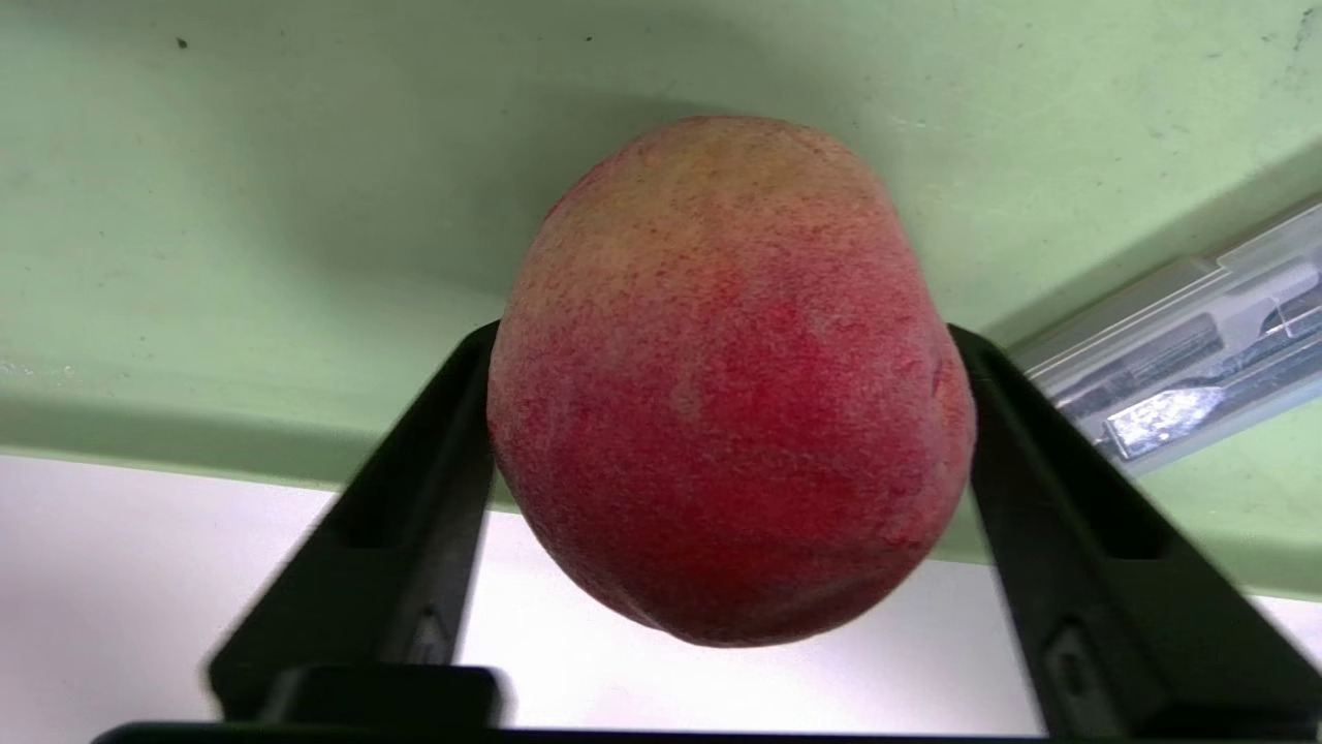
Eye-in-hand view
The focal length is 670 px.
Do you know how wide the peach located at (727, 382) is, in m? 0.058 meters.
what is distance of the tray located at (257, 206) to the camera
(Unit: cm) 12.5 centimeters.
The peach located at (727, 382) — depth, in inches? 2.9 inches.
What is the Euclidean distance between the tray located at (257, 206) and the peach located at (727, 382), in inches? 4.1 inches.
